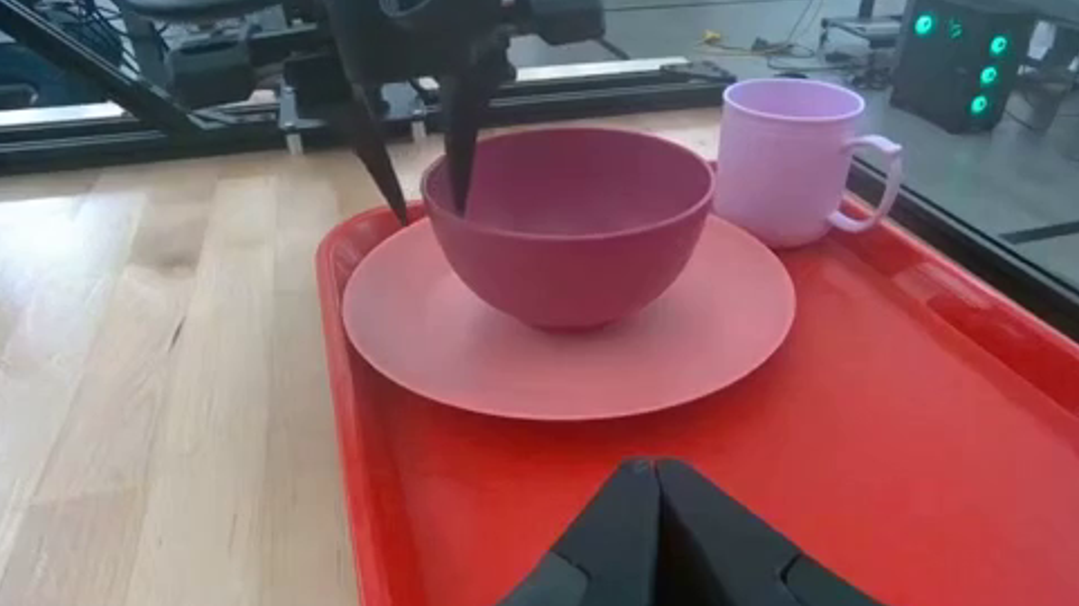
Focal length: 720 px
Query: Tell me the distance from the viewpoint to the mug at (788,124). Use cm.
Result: Maybe 43.3 centimetres.
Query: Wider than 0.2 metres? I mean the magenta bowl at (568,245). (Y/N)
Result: N
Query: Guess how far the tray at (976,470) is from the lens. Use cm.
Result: Estimated at 32.4 centimetres.
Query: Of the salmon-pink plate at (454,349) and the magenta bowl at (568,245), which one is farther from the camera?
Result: The farther one is the salmon-pink plate.
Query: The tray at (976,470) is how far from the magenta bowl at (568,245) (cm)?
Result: Best guess: 21.0 centimetres.
